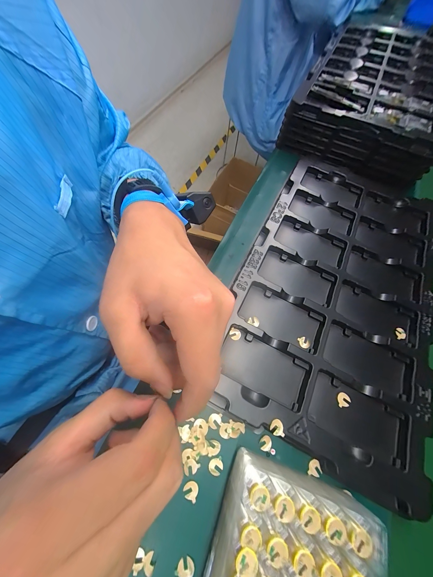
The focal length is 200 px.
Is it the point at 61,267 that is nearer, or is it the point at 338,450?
the point at 61,267

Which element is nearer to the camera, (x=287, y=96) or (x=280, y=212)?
(x=280, y=212)

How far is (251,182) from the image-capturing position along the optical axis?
3.559 feet

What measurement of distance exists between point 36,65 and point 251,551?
43.9 cm

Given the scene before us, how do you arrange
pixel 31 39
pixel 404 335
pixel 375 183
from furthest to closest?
1. pixel 375 183
2. pixel 404 335
3. pixel 31 39

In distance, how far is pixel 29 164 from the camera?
17.1 cm

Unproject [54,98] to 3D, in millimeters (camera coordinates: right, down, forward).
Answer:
(-133, -156, 168)

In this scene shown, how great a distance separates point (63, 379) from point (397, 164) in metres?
0.745

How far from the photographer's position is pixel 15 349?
19.1cm

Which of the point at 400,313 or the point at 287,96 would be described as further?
the point at 287,96

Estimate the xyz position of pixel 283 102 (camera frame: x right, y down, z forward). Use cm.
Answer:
(29.2, -81.5, 89.5)

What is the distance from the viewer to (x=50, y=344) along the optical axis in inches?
8.72

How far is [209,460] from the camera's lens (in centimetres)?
25.9

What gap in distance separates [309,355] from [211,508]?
0.742 feet

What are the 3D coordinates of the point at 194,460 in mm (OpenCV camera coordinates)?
(-27, 217, 258)

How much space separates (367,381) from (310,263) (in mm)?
207

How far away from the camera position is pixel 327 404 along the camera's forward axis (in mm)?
290

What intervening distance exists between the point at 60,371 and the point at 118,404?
17.3 cm

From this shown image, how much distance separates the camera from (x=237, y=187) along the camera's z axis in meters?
1.165

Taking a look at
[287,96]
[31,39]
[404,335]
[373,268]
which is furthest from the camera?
[287,96]

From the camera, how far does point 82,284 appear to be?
23.5cm

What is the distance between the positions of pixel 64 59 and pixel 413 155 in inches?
24.21

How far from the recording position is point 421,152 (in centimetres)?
42.9
